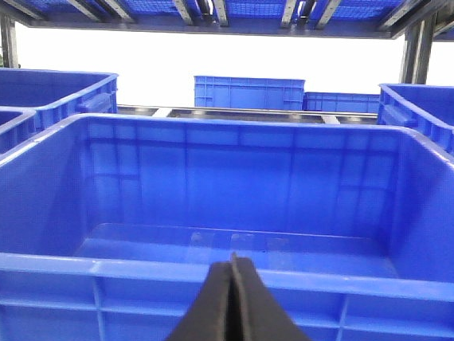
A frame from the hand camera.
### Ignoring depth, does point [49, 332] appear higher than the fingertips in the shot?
No.

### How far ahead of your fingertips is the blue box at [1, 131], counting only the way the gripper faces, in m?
0.325 m ahead.

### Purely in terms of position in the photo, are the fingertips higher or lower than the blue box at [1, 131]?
The fingertips are lower in the photo.

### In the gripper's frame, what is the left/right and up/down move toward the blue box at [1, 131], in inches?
Go 9.8 in left and 1.2 in down.

